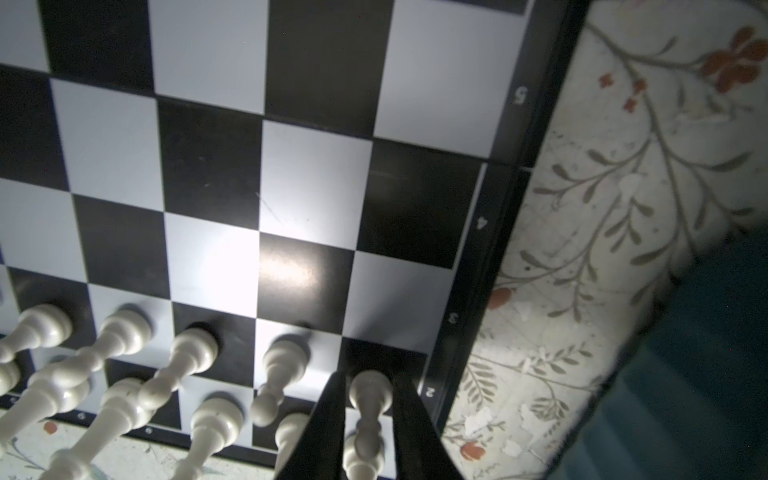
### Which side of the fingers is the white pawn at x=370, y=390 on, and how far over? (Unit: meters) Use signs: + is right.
0.001

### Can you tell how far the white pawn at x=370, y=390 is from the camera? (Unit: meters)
0.094

